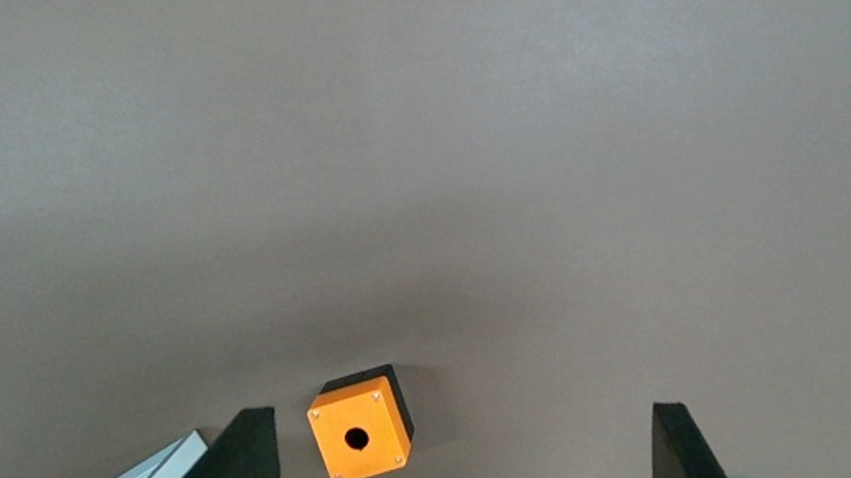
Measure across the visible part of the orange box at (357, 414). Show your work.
Real size ~ 9.7 cm
Endpoints: (345, 377), (378, 474)
Apparent size = sqrt((378 - 345)**2 + (474 - 377)**2) = 102 px
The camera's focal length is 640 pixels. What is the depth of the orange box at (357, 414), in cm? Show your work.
Distance = focal length * real size / apparent size = 640 * 9.7 / 102 = 60.9 cm
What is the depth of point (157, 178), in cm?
61.9
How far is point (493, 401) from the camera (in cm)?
64.8
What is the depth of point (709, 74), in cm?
60.6
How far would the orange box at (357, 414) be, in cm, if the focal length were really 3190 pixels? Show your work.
Distance = focal length * real size / apparent size = 3190 * 9.7 / 102 = 303.4 cm
